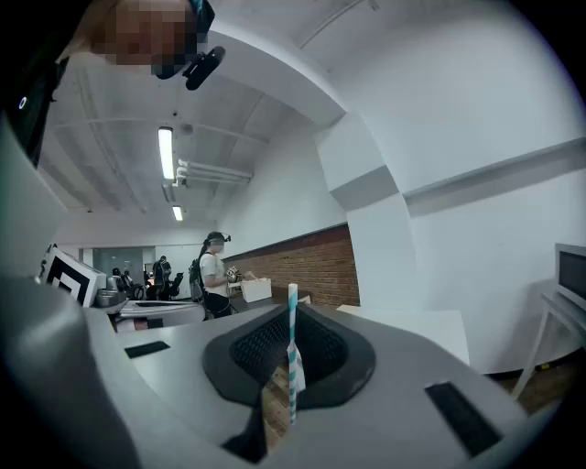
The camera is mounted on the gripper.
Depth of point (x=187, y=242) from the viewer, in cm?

433.0 cm, roughly.

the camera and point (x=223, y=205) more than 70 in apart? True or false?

true

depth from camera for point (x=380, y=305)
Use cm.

Estimated at 77.6 cm.

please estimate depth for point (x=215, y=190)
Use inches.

About 127.4 in.

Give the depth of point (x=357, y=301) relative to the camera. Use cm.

It's 109.0 cm away.

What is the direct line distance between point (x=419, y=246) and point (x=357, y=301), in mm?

About 689 mm.

